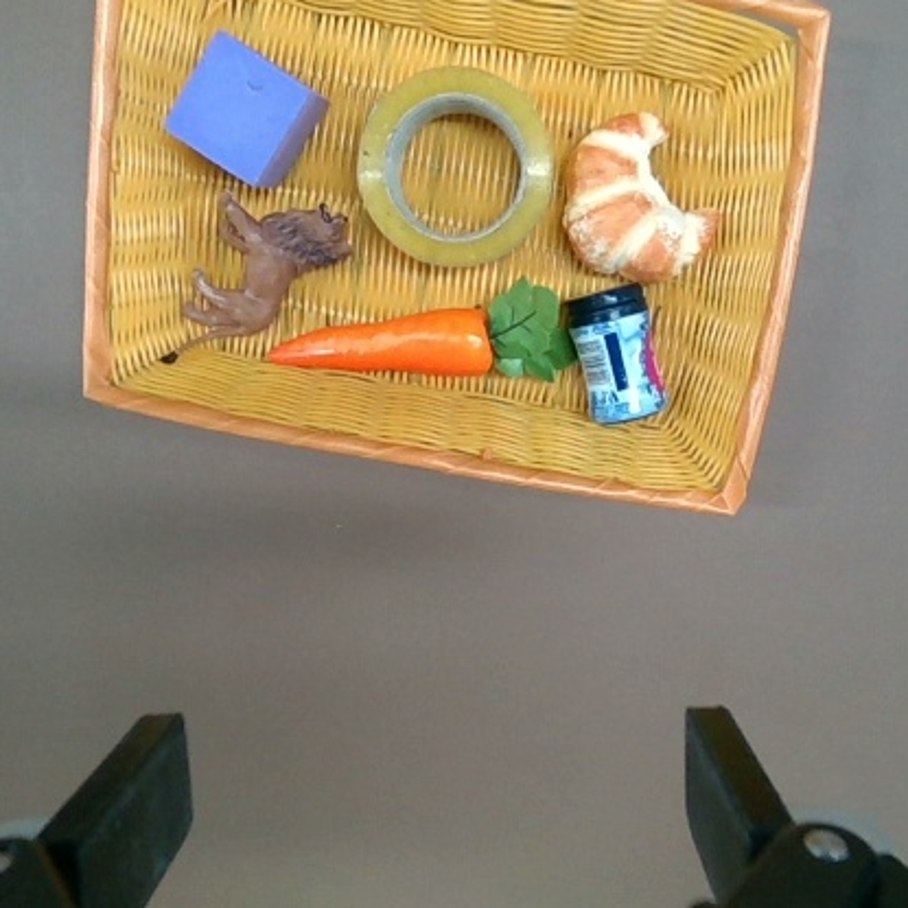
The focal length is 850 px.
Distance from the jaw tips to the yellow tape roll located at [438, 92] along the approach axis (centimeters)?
The yellow tape roll located at [438, 92]: 33.1 centimeters.

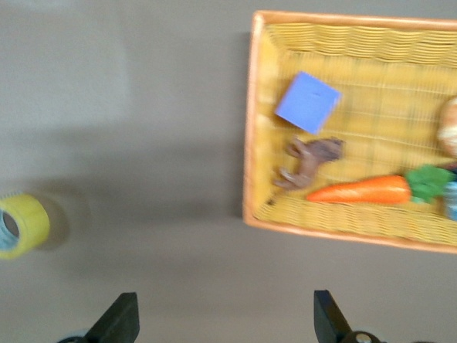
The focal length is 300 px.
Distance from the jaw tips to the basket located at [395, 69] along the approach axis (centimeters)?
The basket located at [395, 69]: 27.3 centimeters.

